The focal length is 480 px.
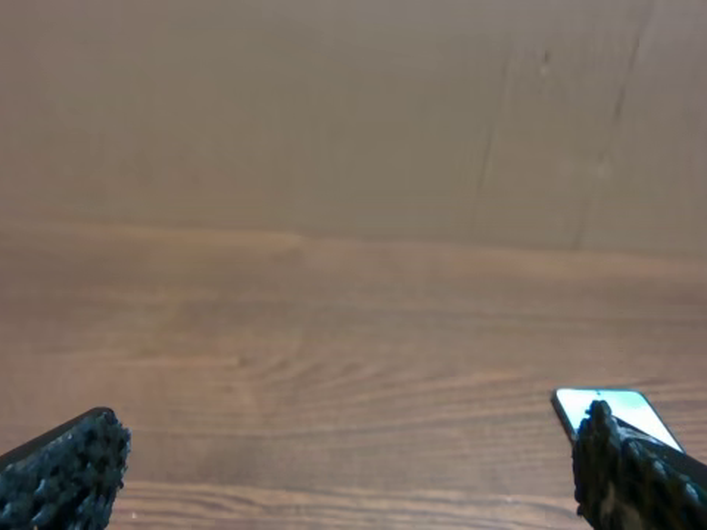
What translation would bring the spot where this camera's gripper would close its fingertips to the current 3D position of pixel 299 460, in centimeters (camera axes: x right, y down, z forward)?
(-3.7, 9.9, 23.1)

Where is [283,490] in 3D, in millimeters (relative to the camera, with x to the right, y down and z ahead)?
(-45, 144, 305)

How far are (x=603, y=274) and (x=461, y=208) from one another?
0.627ft

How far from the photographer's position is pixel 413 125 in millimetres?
571

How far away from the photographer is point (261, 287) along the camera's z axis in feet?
1.685

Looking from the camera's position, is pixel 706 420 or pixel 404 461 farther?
pixel 706 420

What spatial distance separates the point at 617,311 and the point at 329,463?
0.365m

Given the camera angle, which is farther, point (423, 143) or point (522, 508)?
point (423, 143)

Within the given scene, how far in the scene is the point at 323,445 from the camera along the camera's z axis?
337mm

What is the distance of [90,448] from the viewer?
8.5 centimetres

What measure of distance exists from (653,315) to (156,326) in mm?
508

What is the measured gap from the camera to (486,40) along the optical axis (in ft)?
1.735

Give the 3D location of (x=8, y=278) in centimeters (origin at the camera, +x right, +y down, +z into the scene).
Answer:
(-36.2, 1.5, 50.0)

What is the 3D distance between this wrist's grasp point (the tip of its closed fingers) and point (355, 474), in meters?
0.247

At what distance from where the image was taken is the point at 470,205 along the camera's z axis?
0.616 meters

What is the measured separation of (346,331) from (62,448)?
38.0 cm

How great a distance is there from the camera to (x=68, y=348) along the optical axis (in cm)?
41.2

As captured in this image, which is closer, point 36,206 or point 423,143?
point 423,143

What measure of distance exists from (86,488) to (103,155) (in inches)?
23.55

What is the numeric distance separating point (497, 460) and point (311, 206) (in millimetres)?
388

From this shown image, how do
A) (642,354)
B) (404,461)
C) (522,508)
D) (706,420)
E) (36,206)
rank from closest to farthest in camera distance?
1. (522,508)
2. (404,461)
3. (706,420)
4. (642,354)
5. (36,206)

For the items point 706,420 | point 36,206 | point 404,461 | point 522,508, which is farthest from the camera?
point 36,206

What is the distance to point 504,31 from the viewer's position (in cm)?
52.4

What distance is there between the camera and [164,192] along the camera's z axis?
2.012 feet

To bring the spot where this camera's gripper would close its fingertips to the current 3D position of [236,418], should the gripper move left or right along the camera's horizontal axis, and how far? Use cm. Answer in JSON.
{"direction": "left", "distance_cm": 8.7}

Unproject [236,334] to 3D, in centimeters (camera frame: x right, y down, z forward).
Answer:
(-10.7, 6.4, 44.0)

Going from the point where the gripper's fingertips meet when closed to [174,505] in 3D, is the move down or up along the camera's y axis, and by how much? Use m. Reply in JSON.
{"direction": "down", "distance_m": 0.114}
